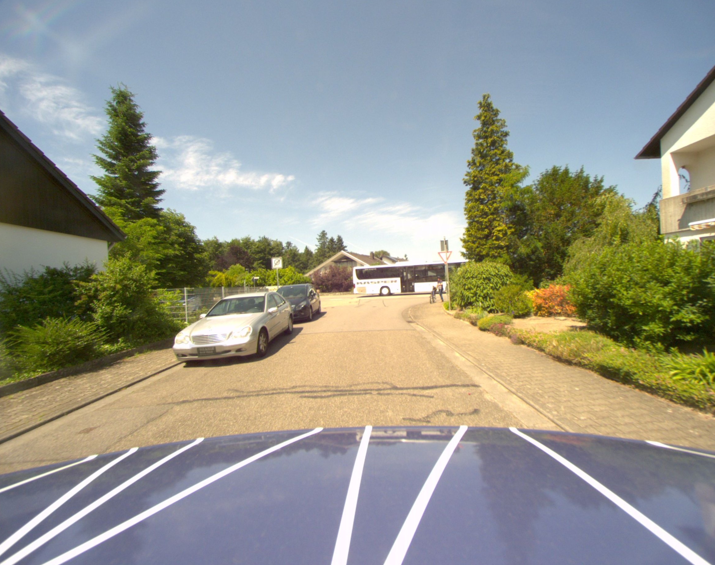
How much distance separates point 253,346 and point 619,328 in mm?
6726

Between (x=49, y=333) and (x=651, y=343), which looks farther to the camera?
(x=49, y=333)

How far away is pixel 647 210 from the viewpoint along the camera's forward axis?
35.1 feet

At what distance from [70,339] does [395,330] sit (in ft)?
25.9

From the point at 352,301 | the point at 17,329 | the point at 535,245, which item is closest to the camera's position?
the point at 17,329

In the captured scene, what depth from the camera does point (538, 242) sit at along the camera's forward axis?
1542 centimetres

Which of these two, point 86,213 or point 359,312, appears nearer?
point 86,213

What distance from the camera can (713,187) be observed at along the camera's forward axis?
9.01 meters

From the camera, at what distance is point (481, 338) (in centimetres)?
741

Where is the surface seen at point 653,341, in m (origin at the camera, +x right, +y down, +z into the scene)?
(4.48, 0.90, 4.03)

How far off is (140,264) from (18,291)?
7.04 m

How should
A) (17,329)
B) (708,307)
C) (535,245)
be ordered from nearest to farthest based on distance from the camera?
(708,307) < (17,329) < (535,245)

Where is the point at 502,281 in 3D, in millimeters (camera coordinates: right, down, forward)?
(5294, -40, 9996)

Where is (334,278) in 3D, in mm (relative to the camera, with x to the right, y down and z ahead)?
(-3155, -530, 40471)

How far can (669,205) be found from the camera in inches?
371

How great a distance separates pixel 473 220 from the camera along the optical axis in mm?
16764

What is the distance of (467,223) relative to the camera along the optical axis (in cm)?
1817

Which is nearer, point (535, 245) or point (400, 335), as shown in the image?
point (400, 335)

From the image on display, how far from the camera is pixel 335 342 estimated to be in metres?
7.80

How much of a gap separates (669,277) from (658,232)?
913 cm

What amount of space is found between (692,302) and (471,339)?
4.14 m

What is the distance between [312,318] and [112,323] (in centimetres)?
792

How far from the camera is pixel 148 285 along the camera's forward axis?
757cm
